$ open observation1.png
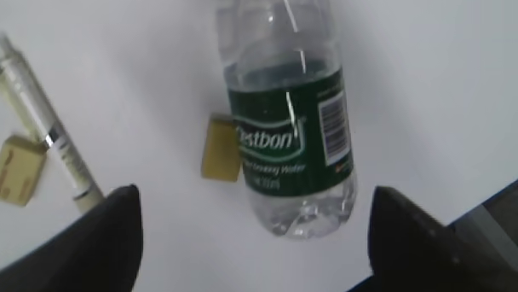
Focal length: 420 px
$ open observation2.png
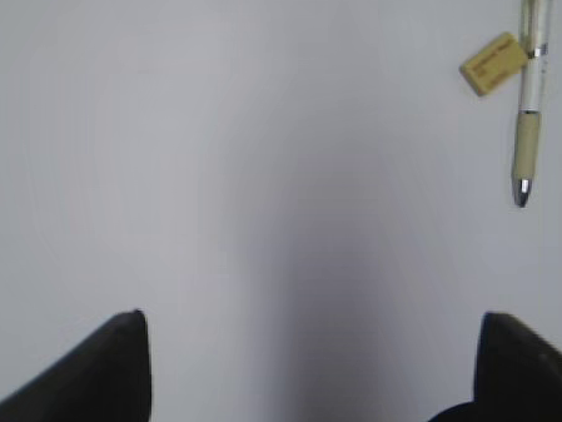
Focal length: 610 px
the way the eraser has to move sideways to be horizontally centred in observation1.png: right.
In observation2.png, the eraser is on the right.
